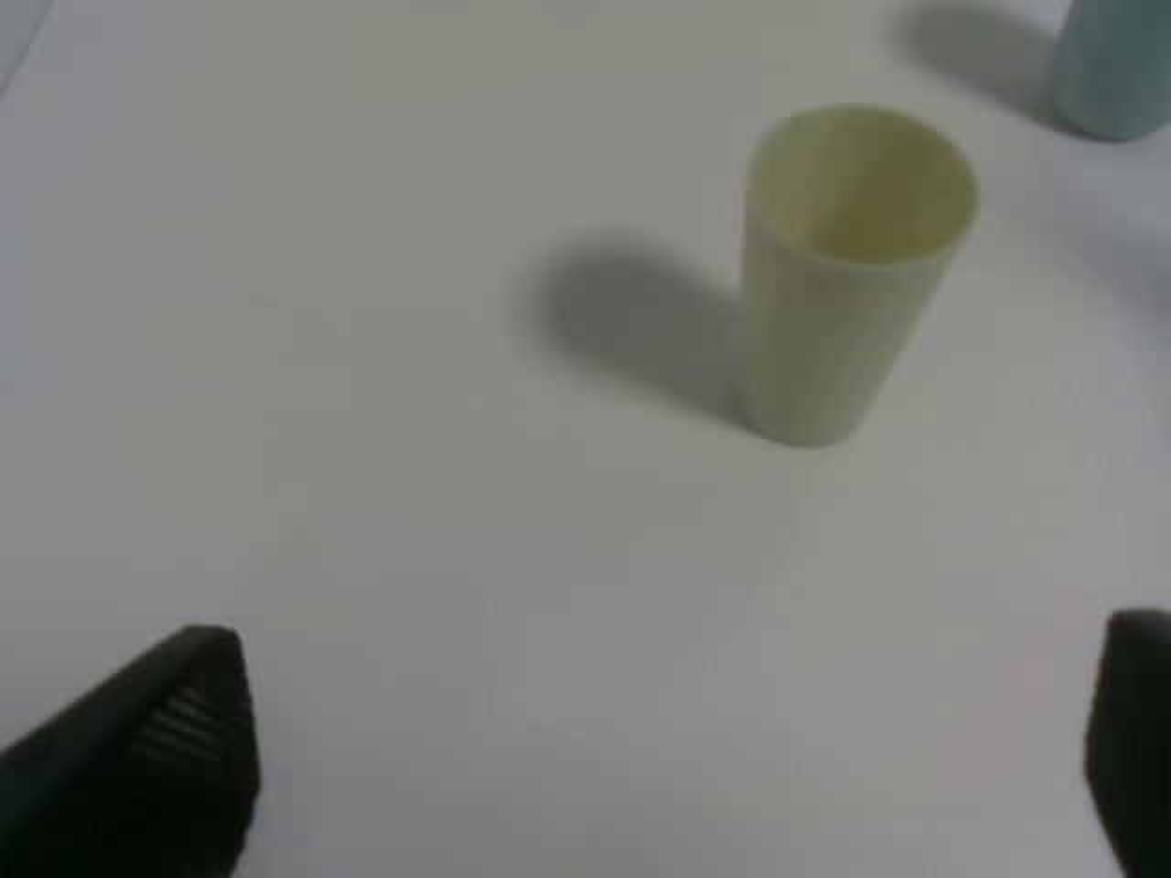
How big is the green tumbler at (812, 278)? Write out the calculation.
Real size ≈ 10.4 cm
Edges: (745, 400), (905, 114)
Size in pixels = √((905 − 745)² + (400 − 114)²) = 328 px
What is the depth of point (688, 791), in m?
0.30
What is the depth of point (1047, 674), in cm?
32.6
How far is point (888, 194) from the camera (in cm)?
33.3
